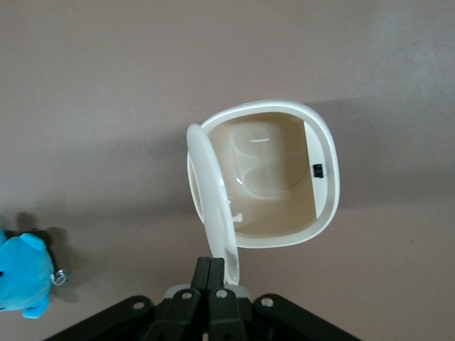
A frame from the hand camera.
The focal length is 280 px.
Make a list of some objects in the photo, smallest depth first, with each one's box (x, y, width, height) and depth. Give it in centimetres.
- white plastic trash bin: [187, 100, 153, 184], 36.4 cm
- blue plush toy: [0, 229, 54, 89], 45.2 cm

